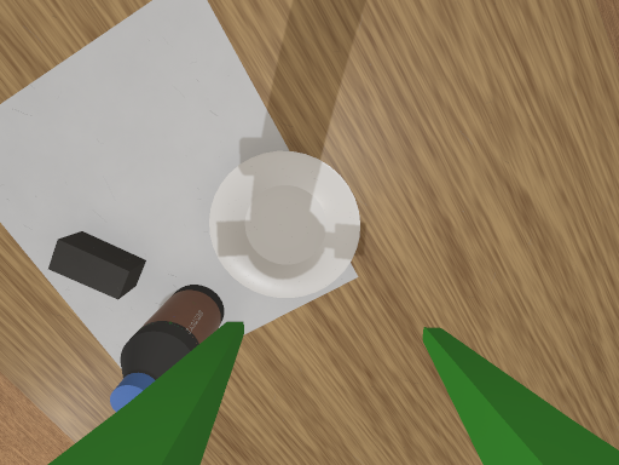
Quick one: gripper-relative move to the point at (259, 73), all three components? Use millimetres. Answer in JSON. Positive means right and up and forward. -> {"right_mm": -63, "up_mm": 154, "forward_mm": 203}
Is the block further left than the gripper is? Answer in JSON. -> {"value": true}
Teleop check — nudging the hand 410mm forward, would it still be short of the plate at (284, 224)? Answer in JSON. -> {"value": false}
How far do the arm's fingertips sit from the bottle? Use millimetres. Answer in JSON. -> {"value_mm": 184}
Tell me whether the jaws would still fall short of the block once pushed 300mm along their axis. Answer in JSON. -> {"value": false}
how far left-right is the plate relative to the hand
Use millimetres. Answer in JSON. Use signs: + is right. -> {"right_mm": -41}
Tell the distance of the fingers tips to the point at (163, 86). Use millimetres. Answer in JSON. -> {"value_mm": 291}
